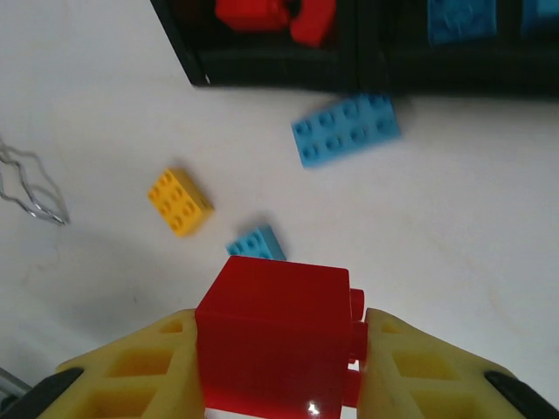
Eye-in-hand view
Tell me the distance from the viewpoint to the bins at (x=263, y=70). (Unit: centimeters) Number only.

21.6

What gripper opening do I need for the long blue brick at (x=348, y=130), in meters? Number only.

0.033

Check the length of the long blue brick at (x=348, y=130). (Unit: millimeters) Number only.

63

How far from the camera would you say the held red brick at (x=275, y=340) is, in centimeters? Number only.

8.0

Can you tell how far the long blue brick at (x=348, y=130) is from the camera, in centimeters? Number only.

21.4

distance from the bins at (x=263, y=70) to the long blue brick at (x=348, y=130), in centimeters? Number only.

6.5

